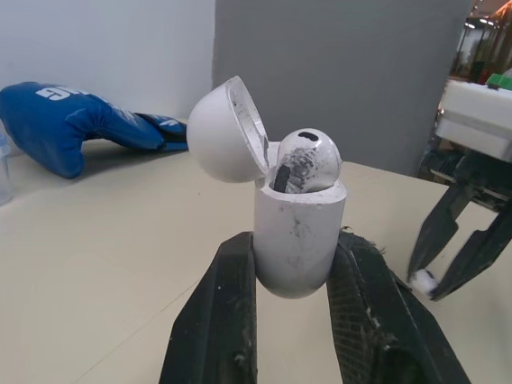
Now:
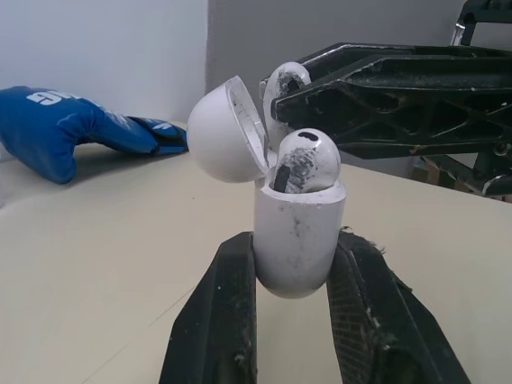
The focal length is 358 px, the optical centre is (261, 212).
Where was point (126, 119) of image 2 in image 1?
[133, 115]
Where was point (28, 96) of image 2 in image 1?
[37, 92]
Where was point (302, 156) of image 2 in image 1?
moved
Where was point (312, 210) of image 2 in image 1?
moved
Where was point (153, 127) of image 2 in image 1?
[160, 123]
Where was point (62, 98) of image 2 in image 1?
[71, 94]
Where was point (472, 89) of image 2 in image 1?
moved
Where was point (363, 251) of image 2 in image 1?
on the gripper
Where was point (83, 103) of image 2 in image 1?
[91, 98]
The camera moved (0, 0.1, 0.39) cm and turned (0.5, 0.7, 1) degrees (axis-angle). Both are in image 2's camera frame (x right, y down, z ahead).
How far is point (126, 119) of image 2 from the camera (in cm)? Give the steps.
Same point in image 1: (133, 115)
Lens distortion: small
With the camera's turn undone = (133, 115) rotated by (-0.5, -0.7, -1) degrees = (127, 120)
Disparity in x = 127 - 126 = 1 px, too small to triangulate
Depth by eye ≈ 52.8 cm
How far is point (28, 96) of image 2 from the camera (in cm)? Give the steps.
Same point in image 1: (37, 92)
Lens distortion: small
With the camera's turn undone = (37, 92) rotated by (-0.5, -0.7, -1) degrees = (29, 99)
Disparity in y = 99 - 96 = 3 px, too small to triangulate
Depth by eye ≈ 44.2 cm
